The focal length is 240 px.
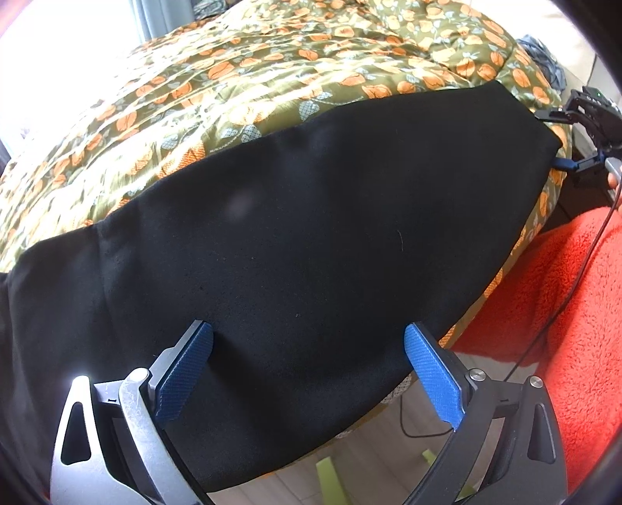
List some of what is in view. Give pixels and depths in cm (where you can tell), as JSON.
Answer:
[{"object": "orange rug", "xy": [551, 295]}, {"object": "black pants", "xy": [303, 217], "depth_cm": 12.4}, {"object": "quilt", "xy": [241, 78], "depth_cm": 24.1}]

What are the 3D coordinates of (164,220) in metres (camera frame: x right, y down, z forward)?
(-0.086, -0.022, 0.123)

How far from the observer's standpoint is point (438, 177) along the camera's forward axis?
0.447 ft

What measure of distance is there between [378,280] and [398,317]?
0.021m

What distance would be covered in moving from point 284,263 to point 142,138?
217mm

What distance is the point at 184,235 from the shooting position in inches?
4.72

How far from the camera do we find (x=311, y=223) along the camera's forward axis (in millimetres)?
123

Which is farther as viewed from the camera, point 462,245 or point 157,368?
point 462,245

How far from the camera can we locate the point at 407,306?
109mm

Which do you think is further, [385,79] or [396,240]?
[385,79]

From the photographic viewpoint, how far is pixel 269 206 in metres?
0.126

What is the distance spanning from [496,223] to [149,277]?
219 millimetres

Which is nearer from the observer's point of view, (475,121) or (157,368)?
(157,368)

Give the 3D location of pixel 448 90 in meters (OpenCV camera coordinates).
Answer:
(0.156, -0.184, 0.183)

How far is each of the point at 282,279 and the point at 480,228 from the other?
0.127 meters

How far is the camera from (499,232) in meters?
0.124

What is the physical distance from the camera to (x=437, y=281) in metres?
0.113

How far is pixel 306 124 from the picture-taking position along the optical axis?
146 mm
